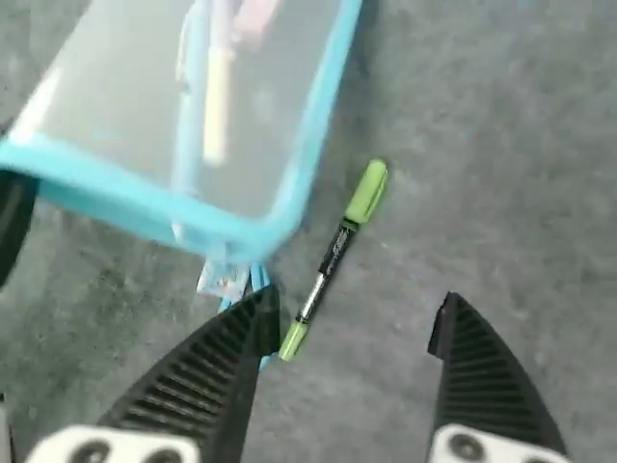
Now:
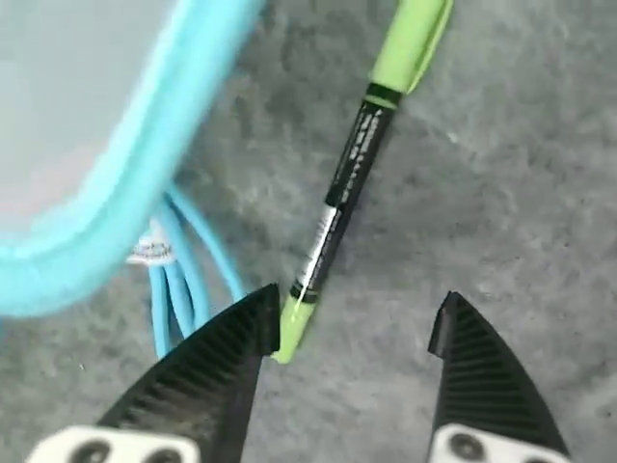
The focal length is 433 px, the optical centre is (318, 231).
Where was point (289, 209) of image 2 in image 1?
[298, 276]
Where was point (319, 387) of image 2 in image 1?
[304, 381]
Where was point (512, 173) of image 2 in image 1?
[413, 266]
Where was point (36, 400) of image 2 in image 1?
[132, 378]
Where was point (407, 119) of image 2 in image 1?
[362, 235]
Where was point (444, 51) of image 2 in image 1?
[381, 205]
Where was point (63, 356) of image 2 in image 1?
[157, 350]
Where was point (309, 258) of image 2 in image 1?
[307, 302]
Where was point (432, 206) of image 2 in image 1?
[373, 280]
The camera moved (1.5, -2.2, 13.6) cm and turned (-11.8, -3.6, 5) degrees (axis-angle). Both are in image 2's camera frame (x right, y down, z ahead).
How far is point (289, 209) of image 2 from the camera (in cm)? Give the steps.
Match in image 1: (298, 276)
Lens distortion: small
Corrected for the turn = (298, 276) rotated by (11.8, 3.6, -5) degrees = (325, 187)
Disparity in x = 325 - 289 = 36 px
Pixels from centre = 325 - 318 = 7 px
Depth = (focal length * move right - pixels from centre * move ahead) / disparity = (433 * 1.5 - 7 * 13.6) / 36 = (649.5 - 95.2) / 36 = 554.3 / 36 = 15.4 cm
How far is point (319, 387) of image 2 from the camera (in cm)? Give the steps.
Match in image 1: (304, 381)
Lens distortion: small
Corrected for the turn = (304, 381) rotated by (11.8, 3.6, -5) degrees = (340, 286)
Disparity in y = 286 - 387 = -101 px
Pixels from centre = 286 - 231 = 55 px
Depth = (focal length * move down - pixels from centre * move ahead) / disparity = (433 * (-2.2) - 55 * 13.6) / (-101) = (-952.6 - 748) / (-101) = -1700.6 / (-101) = 16.8 cm
